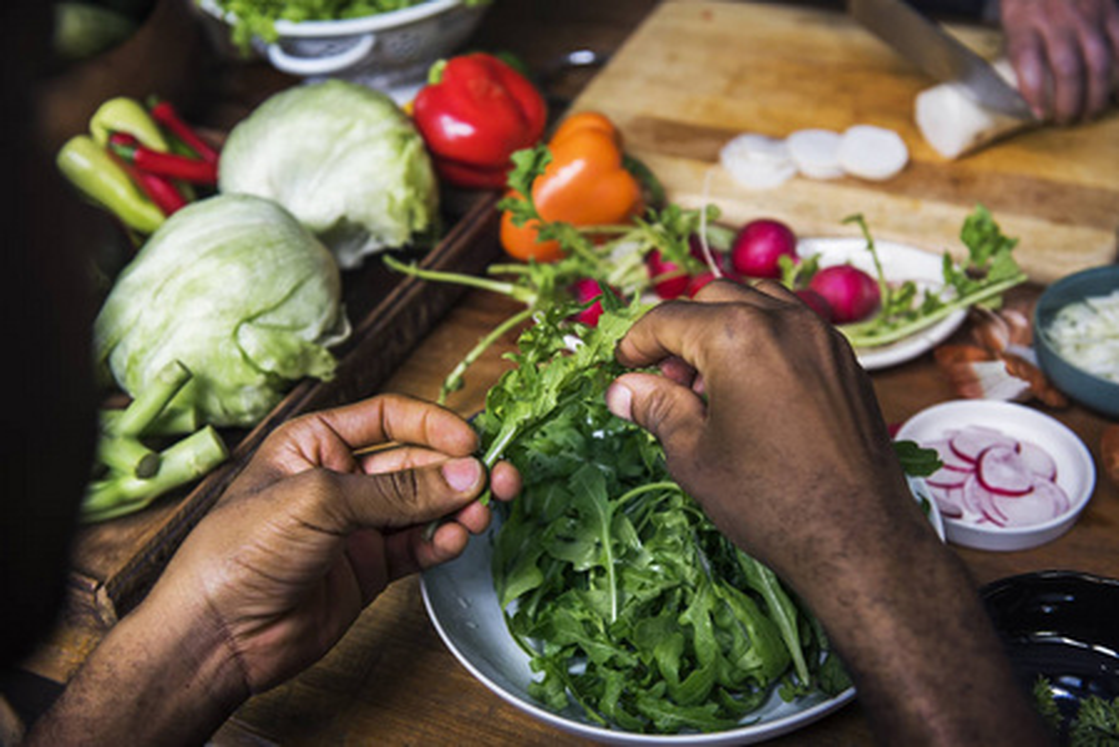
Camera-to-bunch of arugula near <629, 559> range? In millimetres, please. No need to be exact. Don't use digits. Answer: Seven hundred thirty-eight millimetres.
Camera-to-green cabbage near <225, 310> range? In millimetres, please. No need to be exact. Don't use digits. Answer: Eight hundred seventy-six millimetres.
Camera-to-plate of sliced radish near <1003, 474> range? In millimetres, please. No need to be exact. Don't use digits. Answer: Eight hundred twenty-nine millimetres.
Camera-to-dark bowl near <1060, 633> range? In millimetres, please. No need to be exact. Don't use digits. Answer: Seven hundred twenty-eight millimetres.
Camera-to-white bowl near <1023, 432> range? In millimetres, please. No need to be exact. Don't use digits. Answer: Eight hundred fifty-five millimetres.
